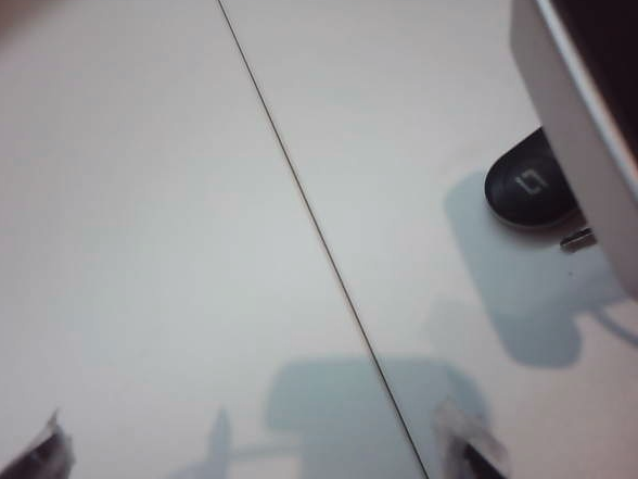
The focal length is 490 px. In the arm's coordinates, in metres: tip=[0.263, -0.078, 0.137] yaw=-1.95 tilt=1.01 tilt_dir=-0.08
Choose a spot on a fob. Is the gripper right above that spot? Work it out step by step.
Fob: at (531, 189)
Spot straight below the gripper: (396, 471)
Offset right in the image ≈ 0.063 m
Offset up in the image ≈ 0.098 m
Image right, in the arm's axes = (cos(yaw), sin(yaw)) = (cos(-1.95), sin(-1.95)) = (-0.370, -0.929)
Image up, in the arm's axes = (-sin(yaw), cos(yaw)) = (0.929, -0.370)
Move = offset right · image right + offset up · image up = 0.063 · (-0.370, -0.929) + 0.098 · (0.929, -0.370) = (0.068, -0.095) m
New position = tip + move = (0.263, -0.078) + (0.068, -0.095) = (0.331, -0.173) m
Distance to move = √(0.068² + (-0.095)²) = 0.117 m
Lined up (within 0.02 m)? 0.117 ≥ 0.02, so no
